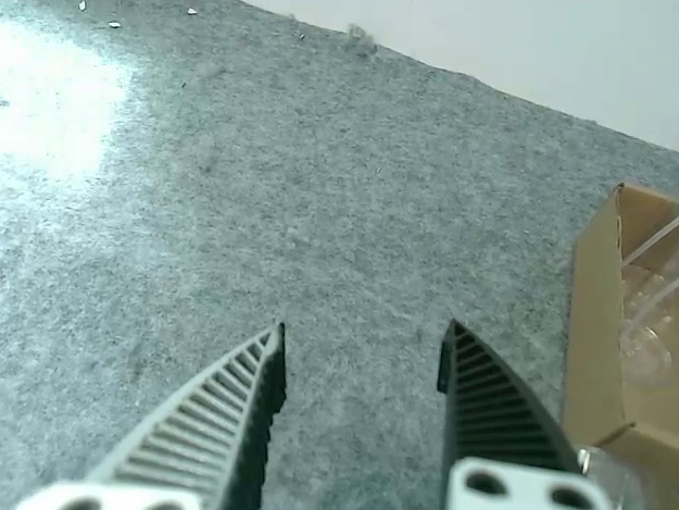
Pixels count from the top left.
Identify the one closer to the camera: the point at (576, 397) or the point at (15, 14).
the point at (576, 397)
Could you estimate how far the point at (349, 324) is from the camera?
22.1 cm
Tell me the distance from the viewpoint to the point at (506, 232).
26.0 cm
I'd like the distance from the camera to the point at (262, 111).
29.9 cm
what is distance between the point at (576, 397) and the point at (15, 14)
41.2 cm
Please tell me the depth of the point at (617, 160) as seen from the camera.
30.9 cm
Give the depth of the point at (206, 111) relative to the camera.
29.4 cm
